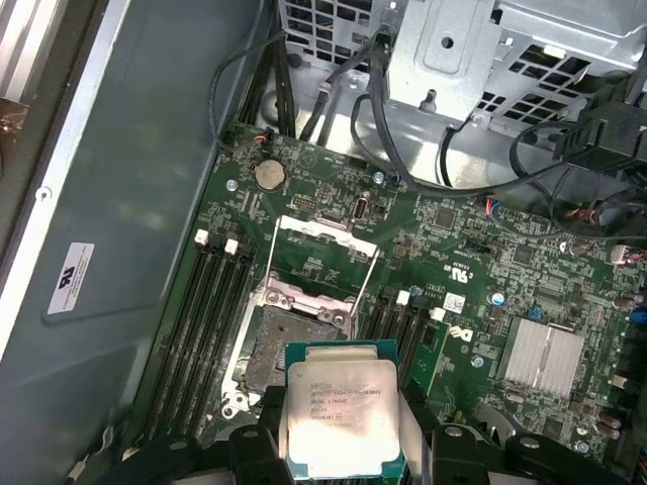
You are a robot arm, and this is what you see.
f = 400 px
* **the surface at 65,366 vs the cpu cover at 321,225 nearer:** The surface at 65,366
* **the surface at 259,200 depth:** 0.276m
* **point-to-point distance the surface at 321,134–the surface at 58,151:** 0.194m
